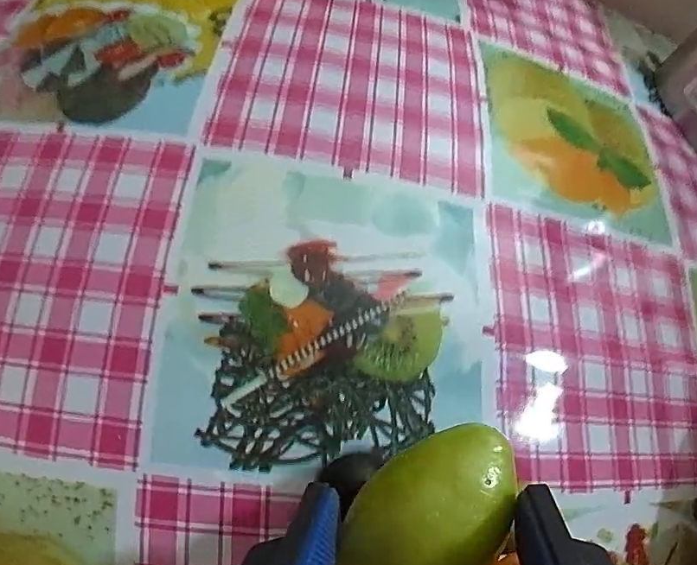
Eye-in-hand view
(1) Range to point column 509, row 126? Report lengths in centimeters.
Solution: 25.3 cm
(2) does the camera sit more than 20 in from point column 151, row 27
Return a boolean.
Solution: false
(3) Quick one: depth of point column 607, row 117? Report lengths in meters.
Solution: 0.286 m
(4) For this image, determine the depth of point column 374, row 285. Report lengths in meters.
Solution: 0.198 m
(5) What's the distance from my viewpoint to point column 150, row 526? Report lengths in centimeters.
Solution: 14.4 cm
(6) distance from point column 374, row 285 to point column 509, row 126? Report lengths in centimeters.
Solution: 12.1 cm
